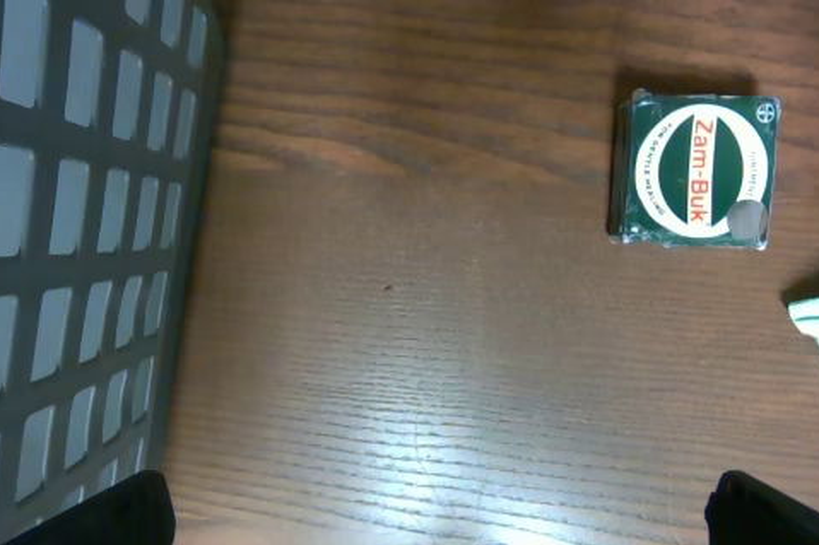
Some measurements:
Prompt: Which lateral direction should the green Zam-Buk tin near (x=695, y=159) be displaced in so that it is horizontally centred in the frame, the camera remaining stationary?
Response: left

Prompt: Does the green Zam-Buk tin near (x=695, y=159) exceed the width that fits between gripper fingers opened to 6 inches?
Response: Nope

